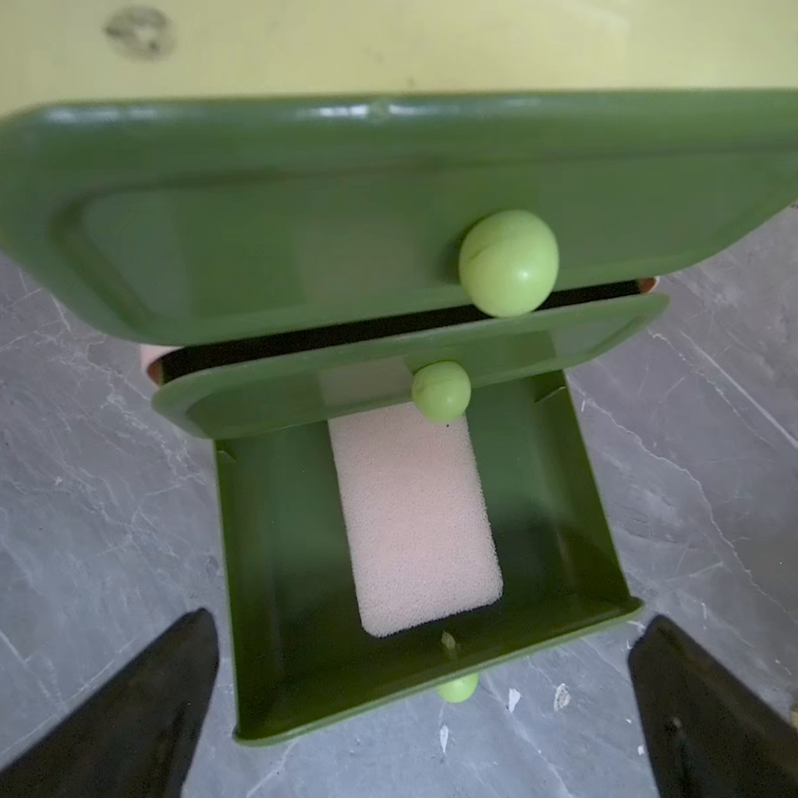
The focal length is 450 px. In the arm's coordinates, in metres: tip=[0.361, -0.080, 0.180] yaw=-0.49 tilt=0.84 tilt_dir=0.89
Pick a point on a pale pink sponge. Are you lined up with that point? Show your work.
Pale pink sponge: pixel (415, 517)
Where the gripper would land if lowered straight down: (363, 598)
Error right in the image ≈ 0.024 m
Error up in the image ≈ 0.034 m
Image right, in the arm's axes = (cos(yaw), sin(yaw)) = (cos(-0.49), sin(-0.49)) = (0.882, -0.471)
Image up, in the arm's axes = (-sin(yaw), cos(yaw)) = (0.471, 0.882)
Move = error right · image right + error up · image up = 0.024 · (0.882, -0.471) + 0.034 · (0.471, 0.882) = (0.037, 0.019) m
New position = tip + move = (0.361, -0.080) + (0.037, 0.019) = (0.398, -0.061) m
Length of the move = √(0.037² + 0.019²) = 0.042 m
Lined up (within 0.02 m)? 0.042 ≥ 0.02, so no
